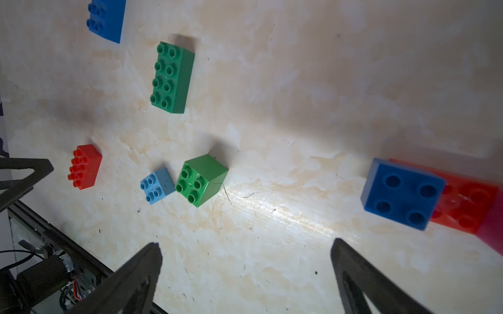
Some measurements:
What is the two-direction offset between the gripper axis and the dark blue square brick at (402, 190) in inches? No need to be exact. Use a full sentence. Answer: Aiming the tool tip at the dark blue square brick at (402, 190) without moving forward requires 4 inches right and 1 inch up.
End effector frame, image vertical: up or down toward the green brick at (175, 59)? Use a full sentence. Answer: Pointing the TCP at the green brick at (175, 59) means moving it in the image up.
To get my fingers lined up with the green brick at (175, 59), which way and how far do I move sideways in inches? No need to be exact. Use a full sentence. Answer: Relative to the jaws, the side-to-side position of the green brick at (175, 59) is 3 inches left.
Range to the green brick at (175, 59) in inches? No need to be exact. Use a full sentence. Answer: From the lens, the green brick at (175, 59) is about 7 inches away.
What's the depth of the dark blue square brick at (402, 190) in this frame in inches? No need to be exact. Use a full sentence. Answer: Relative to the camera, the dark blue square brick at (402, 190) sits at a depth of 4 inches.
